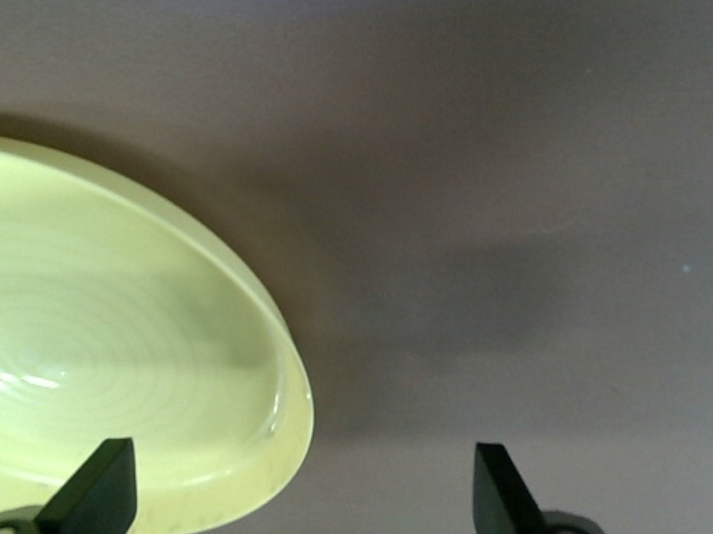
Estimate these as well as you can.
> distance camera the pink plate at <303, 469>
can't see any pink plate
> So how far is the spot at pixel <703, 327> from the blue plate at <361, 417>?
no blue plate in this image
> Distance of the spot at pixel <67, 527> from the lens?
roughly 11.5 centimetres
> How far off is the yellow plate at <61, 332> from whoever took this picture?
roughly 19.0 centimetres
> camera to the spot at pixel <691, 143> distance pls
roughly 14.5 centimetres
